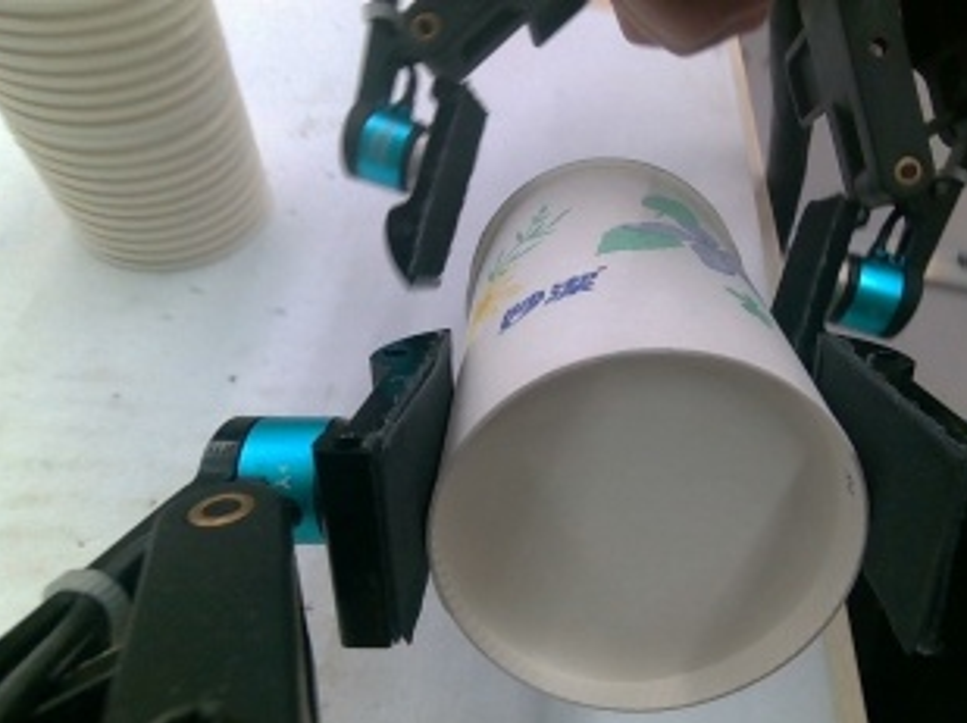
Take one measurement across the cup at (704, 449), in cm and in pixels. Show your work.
True size: about 5.0 cm
Endpoints: (456, 407), (860, 476)
Apparent size = sqrt((860 - 456)^2 + (476 - 407)^2) = 410 px
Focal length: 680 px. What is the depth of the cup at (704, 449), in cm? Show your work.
Distance from the camera = focal length * true size / apparent size = 680 * 5.0 / 410 = 8.3 cm
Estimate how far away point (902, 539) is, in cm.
8.3
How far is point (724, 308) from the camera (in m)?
0.09
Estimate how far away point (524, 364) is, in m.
0.08
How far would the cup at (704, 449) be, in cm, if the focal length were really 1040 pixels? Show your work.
Distance from the camera = focal length * true size / apparent size = 1040 * 5.0 / 410 = 12.7 cm
